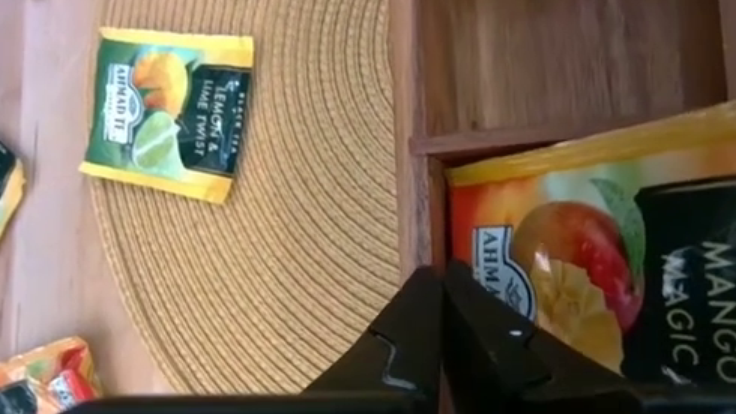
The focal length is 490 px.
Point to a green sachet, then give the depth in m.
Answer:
(165, 111), 0.208 m

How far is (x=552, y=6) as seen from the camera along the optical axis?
14.2 cm

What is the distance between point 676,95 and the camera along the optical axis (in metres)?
0.126

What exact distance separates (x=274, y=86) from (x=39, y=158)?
135 millimetres

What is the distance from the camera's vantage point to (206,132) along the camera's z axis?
0.658 feet

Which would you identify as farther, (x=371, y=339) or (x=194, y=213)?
(x=194, y=213)

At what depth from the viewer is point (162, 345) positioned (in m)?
0.211

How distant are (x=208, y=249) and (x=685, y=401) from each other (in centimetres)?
19.0

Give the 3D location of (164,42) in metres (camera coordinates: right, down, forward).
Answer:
(-0.085, -0.069, 0.210)

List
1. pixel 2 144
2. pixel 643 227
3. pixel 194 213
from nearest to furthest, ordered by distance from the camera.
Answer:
pixel 643 227 < pixel 194 213 < pixel 2 144

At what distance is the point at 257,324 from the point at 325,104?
0.289ft

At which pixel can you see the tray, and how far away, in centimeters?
(561, 48), 14.0 centimeters

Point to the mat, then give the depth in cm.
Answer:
[314,168], 18.5 cm

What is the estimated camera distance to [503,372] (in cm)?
6.1

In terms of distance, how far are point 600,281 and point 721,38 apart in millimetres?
82

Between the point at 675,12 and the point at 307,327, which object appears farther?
the point at 307,327

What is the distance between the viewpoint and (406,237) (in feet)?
0.373

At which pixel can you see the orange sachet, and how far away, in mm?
(628,264), 89 mm

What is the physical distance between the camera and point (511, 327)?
0.073 m

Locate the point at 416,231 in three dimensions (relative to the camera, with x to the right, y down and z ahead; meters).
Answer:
(0.011, 0.006, 0.112)

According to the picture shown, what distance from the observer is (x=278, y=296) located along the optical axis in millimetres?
188
